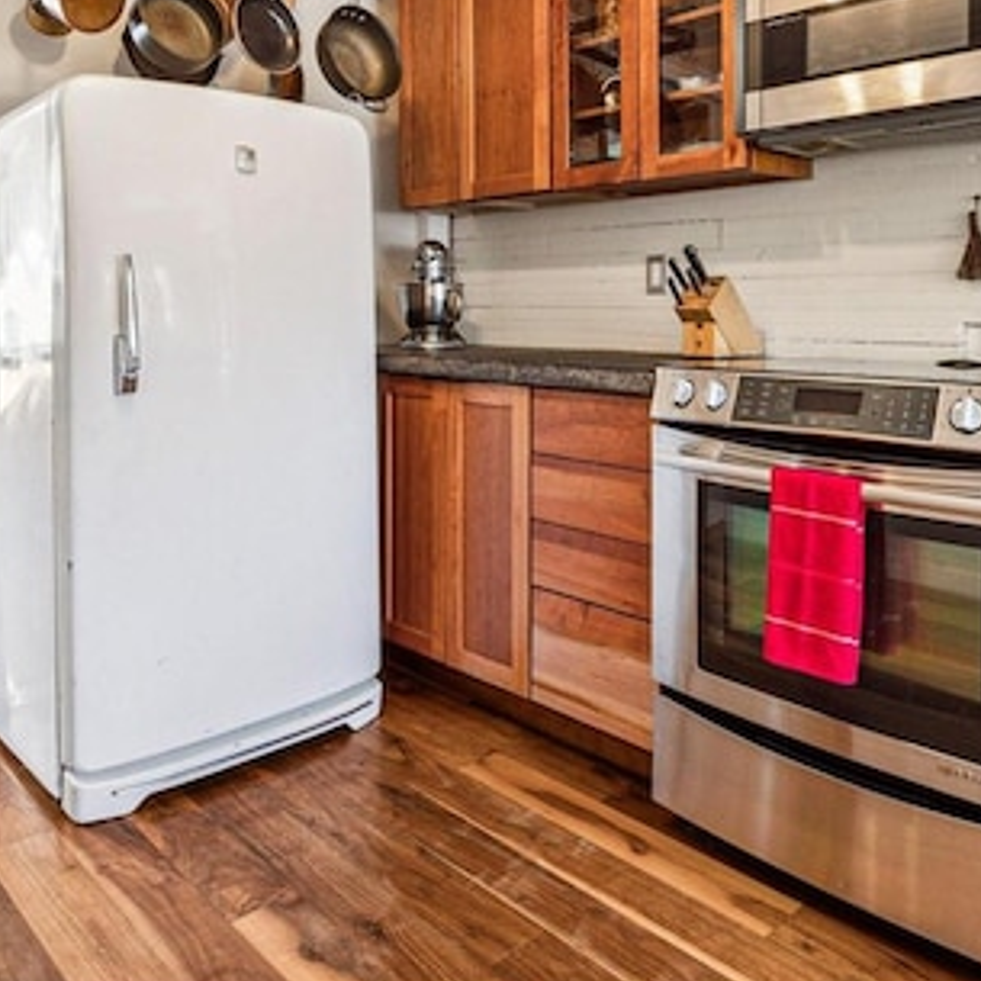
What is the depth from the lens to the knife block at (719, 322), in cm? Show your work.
Opposite edges: (680, 336), (762, 337)
True size across the line of sight ≈ 21.3 cm
Apparent size = √((762 − 680)² + (337 − 336)²) = 82 px
Focal length ≈ 990 px
Depth = focal length × true size ÷ apparent size = 990 × 21.3 ÷ 82 = 257.2 cm
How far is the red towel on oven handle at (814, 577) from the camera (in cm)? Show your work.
Opposite edges: (822, 470), (813, 679)
True size across the line of sight ≈ 37.5 cm
Apparent size = √((822 − 813)² + (679 − 470)²) = 209 px
Depth = focal length × true size ÷ apparent size = 990 × 37.5 ÷ 209 = 177.6 cm
